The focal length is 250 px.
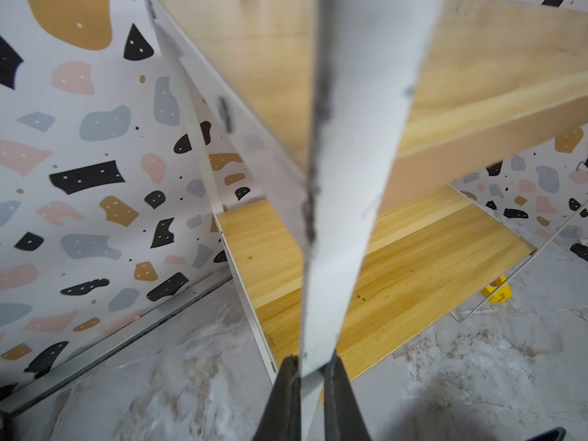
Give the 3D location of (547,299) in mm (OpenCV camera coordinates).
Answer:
(423, 123, 375)

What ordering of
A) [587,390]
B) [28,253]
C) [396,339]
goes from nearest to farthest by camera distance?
1. [396,339]
2. [28,253]
3. [587,390]

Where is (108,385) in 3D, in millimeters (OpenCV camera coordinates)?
(-222, 186, 310)

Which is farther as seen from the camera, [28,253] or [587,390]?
[587,390]

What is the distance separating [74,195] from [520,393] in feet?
1.815

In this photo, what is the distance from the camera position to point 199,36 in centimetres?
9.4

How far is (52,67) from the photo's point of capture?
208 mm

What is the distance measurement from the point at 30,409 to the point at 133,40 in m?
0.386

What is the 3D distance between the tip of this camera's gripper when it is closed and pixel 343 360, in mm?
98

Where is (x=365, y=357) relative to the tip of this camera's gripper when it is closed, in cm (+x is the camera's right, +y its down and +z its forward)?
(4.6, 4.2, 8.5)

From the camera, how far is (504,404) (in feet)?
0.919

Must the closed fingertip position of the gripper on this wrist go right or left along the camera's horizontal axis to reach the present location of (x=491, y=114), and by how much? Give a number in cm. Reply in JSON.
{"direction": "right", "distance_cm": 5.2}

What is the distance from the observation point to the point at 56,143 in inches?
9.08

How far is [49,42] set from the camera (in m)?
0.201

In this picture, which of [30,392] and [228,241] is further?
[30,392]

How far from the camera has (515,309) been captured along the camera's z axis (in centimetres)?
36.4

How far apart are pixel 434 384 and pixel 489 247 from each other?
0.180m

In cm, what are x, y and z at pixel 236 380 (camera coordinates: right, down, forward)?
(-7.0, 18.7, 30.8)

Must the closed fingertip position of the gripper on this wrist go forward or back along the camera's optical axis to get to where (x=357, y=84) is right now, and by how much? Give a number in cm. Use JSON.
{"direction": "back", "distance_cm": 5.6}

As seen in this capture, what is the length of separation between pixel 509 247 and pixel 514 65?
22.4 centimetres

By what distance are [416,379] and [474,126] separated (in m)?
0.339

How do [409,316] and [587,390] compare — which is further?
[587,390]

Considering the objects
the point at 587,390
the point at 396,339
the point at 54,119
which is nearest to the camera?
the point at 396,339

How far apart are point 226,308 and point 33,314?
20.4 cm

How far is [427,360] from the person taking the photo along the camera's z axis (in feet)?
1.038

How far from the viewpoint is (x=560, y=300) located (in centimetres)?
37.3

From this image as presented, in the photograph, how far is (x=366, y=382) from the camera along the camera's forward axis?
30.2 centimetres
